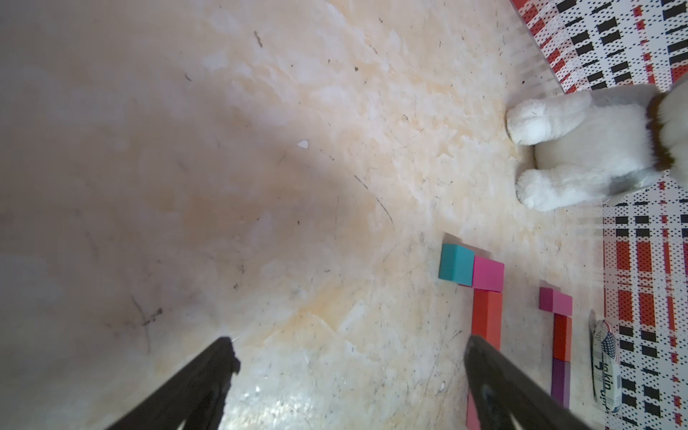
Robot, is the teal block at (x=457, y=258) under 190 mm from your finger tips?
Yes

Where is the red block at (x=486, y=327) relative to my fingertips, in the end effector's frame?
Right by 134 mm, then down by 109 mm, then forward by 98 mm

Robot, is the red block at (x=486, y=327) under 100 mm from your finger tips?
No

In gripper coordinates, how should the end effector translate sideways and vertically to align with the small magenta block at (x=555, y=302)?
Right by 290 mm, then down by 167 mm

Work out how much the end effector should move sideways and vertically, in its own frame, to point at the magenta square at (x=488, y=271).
Right by 138 mm, then down by 66 mm

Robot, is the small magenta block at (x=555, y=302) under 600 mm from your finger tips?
Yes

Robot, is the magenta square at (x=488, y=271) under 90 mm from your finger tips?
No

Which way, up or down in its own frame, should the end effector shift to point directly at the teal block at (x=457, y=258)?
Down

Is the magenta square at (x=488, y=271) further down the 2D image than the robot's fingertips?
No

